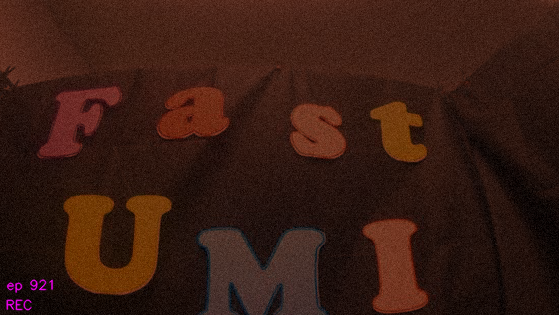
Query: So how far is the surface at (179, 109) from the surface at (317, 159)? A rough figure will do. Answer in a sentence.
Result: Going straight from the surface at (179, 109) to the surface at (317, 159) covers 512 millimeters.
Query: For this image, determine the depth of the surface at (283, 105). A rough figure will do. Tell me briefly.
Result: The surface at (283, 105) sits 1187 millimeters from the camera.
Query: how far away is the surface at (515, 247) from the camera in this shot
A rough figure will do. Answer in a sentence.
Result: The range from the camera to the surface at (515, 247) is 787 millimeters.
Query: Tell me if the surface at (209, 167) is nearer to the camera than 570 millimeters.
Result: No
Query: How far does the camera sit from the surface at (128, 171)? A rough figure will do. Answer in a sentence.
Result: Relative to the camera, the surface at (128, 171) sits at a depth of 989 millimeters.
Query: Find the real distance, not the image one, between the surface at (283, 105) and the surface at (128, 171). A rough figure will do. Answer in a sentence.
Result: The surface at (283, 105) and the surface at (128, 171) are 575 millimeters apart.
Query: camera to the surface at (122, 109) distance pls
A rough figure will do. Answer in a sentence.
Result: The surface at (122, 109) appears at a camera distance of 1127 millimeters.
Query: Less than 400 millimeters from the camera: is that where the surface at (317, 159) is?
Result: No
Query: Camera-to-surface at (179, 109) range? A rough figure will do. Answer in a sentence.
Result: In this image, the depth of the surface at (179, 109) is roughly 1140 millimeters.
